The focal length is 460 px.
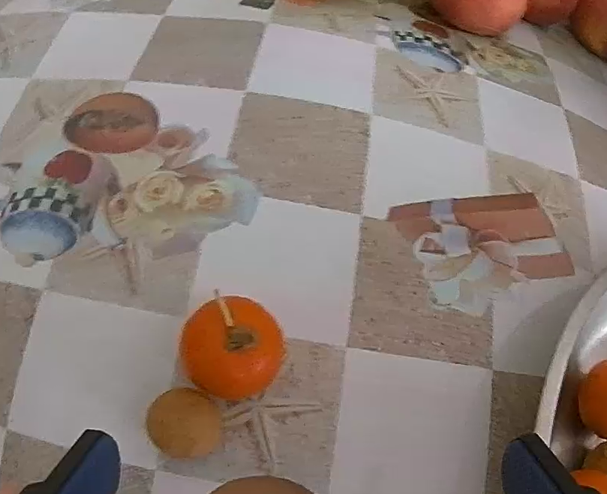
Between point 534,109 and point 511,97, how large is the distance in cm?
1.7

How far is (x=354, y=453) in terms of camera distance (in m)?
0.16

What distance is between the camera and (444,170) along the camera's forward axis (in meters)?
0.22

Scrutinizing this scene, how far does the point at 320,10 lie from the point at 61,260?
0.707ft

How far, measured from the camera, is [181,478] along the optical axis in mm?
150

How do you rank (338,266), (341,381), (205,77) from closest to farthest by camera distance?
1. (341,381)
2. (338,266)
3. (205,77)

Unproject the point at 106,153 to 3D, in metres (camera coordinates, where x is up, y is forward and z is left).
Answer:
(0.047, 0.208, 0.095)

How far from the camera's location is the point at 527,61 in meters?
0.28

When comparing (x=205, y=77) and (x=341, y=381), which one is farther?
(x=205, y=77)

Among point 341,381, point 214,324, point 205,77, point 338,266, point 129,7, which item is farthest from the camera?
point 129,7

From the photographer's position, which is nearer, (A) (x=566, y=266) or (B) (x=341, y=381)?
(B) (x=341, y=381)

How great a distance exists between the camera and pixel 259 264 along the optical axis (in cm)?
19.2

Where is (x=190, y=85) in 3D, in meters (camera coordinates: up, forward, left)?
(0.087, 0.230, 0.059)

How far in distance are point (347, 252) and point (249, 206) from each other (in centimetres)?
4.7

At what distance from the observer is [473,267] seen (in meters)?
0.20

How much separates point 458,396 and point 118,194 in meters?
0.17

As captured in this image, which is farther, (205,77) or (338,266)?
(205,77)

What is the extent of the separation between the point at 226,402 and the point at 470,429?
0.328ft

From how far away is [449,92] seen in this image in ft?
0.82

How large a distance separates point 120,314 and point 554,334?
0.640 ft

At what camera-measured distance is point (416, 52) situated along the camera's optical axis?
0.867 feet

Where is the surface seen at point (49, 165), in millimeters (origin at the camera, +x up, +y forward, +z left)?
(43, 202, 125)

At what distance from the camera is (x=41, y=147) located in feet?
0.68
